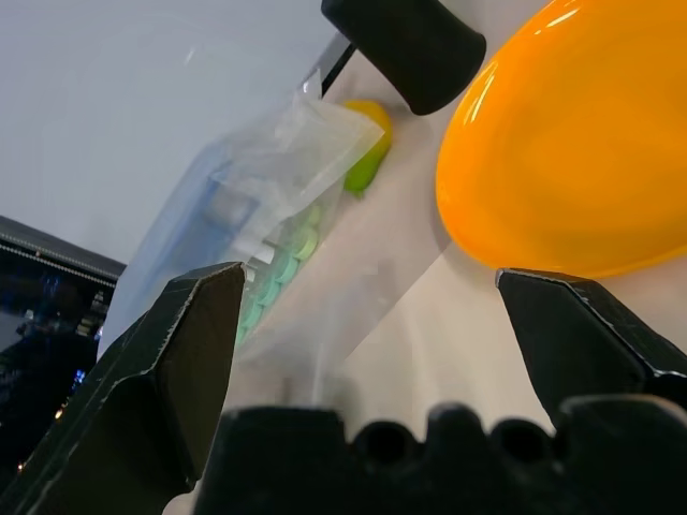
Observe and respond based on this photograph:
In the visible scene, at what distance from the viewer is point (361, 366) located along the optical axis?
11.82 inches

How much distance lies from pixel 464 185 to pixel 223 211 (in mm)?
220

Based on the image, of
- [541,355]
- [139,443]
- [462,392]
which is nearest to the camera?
[139,443]

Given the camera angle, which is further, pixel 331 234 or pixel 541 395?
pixel 331 234

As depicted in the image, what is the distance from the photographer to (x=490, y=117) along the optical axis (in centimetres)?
29.6

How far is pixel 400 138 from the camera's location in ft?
1.311

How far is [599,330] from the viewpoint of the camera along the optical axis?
0.219 feet

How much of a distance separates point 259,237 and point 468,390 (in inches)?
9.81

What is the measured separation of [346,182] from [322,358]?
6.32 inches

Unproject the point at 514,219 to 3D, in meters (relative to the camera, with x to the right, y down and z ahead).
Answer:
(0.099, -0.019, 0.243)

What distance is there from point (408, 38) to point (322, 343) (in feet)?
0.820

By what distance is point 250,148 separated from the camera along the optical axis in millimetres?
372

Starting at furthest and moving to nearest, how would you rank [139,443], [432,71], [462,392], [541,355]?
[432,71] > [462,392] > [541,355] > [139,443]

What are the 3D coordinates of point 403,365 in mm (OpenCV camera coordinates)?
(40, 71, 271)

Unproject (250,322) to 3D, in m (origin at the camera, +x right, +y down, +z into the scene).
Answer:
(-0.097, 0.074, 0.459)

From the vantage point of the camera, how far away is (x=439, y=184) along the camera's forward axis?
0.924ft

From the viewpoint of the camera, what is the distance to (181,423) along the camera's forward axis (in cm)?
6.3

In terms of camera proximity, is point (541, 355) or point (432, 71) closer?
point (541, 355)

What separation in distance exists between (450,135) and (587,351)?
0.248 metres

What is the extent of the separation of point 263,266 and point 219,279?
351 millimetres

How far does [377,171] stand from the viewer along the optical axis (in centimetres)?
40.0

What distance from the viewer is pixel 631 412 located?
0.051 metres

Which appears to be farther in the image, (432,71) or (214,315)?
(432,71)
